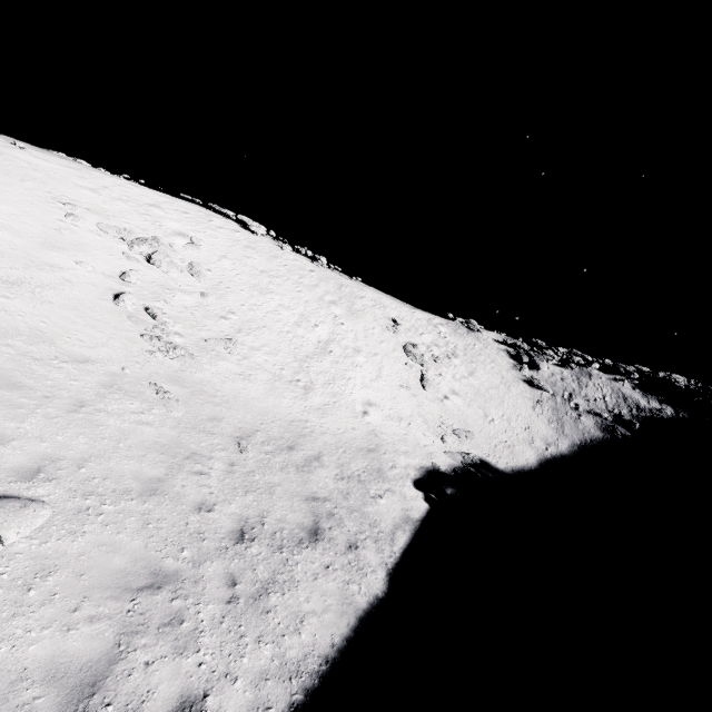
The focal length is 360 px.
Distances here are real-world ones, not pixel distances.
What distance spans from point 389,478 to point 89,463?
35.0ft

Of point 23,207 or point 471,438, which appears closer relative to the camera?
point 23,207

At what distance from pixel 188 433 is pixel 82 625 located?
638 cm

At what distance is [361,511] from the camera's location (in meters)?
11.9

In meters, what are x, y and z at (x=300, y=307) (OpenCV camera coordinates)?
(-4.05, -3.56, 26.17)

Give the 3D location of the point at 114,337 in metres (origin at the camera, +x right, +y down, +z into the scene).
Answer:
(-8.55, -0.65, 12.58)

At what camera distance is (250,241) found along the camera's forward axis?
29531 mm

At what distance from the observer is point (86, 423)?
8.62 m

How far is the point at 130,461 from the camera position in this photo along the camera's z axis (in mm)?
8336

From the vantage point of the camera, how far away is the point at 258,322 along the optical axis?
70.8ft

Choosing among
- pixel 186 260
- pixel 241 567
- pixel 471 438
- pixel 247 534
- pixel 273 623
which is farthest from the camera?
pixel 471 438

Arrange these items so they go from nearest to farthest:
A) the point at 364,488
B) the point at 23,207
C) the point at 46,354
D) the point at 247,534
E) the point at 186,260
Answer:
the point at 247,534 < the point at 46,354 < the point at 364,488 < the point at 23,207 < the point at 186,260

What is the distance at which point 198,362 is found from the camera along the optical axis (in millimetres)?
14602

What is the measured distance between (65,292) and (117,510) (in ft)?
32.7

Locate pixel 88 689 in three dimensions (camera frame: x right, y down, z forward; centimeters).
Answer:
(-309, 385, 411)

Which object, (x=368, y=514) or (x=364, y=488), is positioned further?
(x=364, y=488)

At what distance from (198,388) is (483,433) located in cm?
1869

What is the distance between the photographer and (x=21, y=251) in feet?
42.9

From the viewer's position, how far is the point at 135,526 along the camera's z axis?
6.74m

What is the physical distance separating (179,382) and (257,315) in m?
9.91

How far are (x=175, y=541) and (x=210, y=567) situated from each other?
2.89ft

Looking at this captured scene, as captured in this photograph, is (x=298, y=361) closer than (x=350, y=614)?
No

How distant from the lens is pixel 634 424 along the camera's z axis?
95.4 ft
